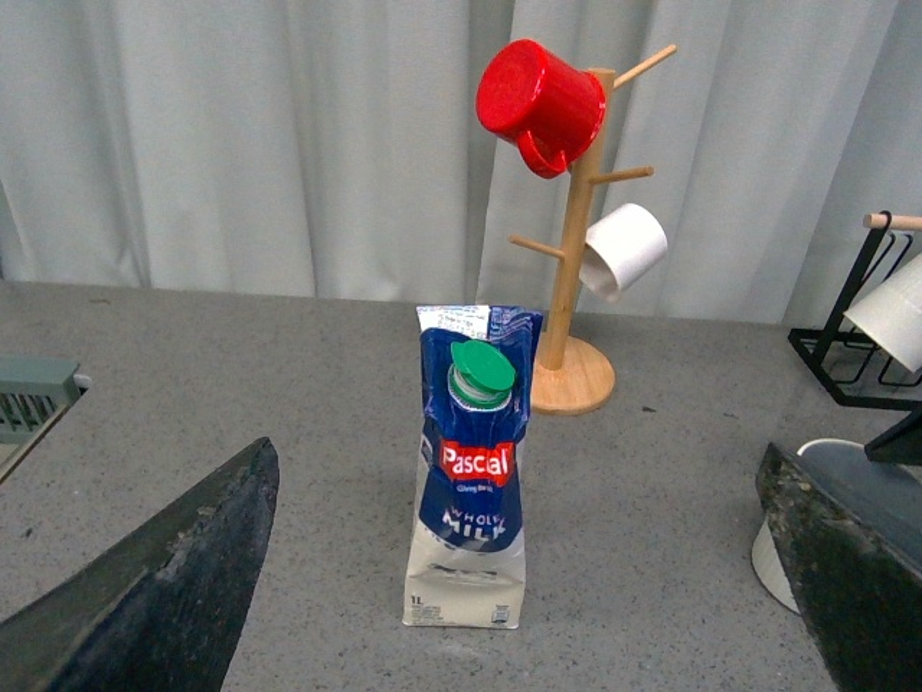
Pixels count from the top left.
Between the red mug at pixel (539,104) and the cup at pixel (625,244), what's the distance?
6.8 in.

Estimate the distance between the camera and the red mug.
15.1 in.

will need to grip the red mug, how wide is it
3.6 in.

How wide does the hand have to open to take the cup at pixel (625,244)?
2.4 in.

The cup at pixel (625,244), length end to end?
3.5 in.

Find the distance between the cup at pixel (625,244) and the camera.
20.1 in.

